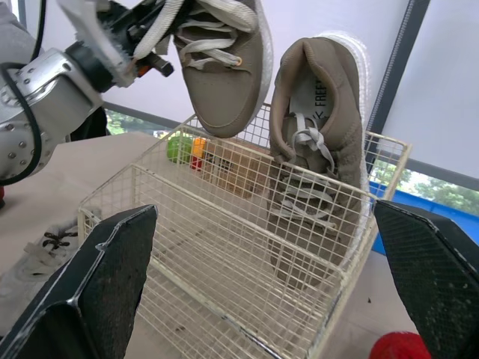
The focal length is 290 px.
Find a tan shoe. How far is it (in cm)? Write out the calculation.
Location: (223, 41)
Edges: (183, 76), (271, 53)
Apparent size = √((271 - 183)² + (76 - 53)²) = 91 px
Physical size ≈ 7.9 cm
Distance from the camera = focal length · physical size / apparent size = 290 · 7.9 / 91 = 25.2 cm
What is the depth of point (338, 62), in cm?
23.3
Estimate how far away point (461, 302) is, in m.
0.061
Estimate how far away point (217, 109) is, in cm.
26.0
